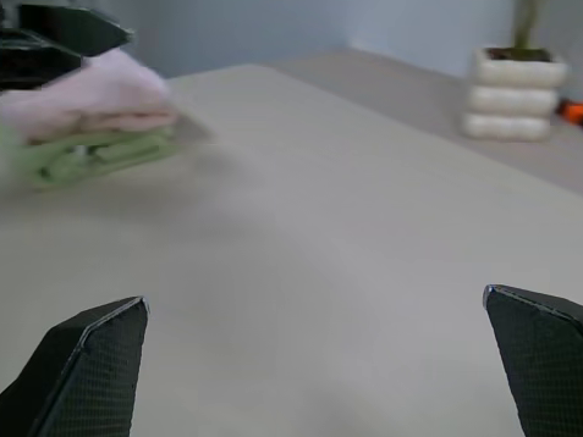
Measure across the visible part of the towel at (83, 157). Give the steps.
Actual size ≈ 13.4 cm
Opposite edges: (12, 157), (160, 159)
Size in the image = √((160 − 12)² + (159 − 157)²) = 148 px
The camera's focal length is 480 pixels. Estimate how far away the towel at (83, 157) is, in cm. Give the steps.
Distance from the camera = focal length × actual size ÷ size in the image = 480 × 13.4 ÷ 148 = 43.5 cm
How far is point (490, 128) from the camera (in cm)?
50.3
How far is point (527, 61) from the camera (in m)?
0.470
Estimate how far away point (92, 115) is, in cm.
44.2
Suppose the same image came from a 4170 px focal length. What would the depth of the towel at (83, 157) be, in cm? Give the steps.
Distance from the camera = focal length × actual size ÷ size in the image = 4170 × 13.4 ÷ 148 = 377.6 cm
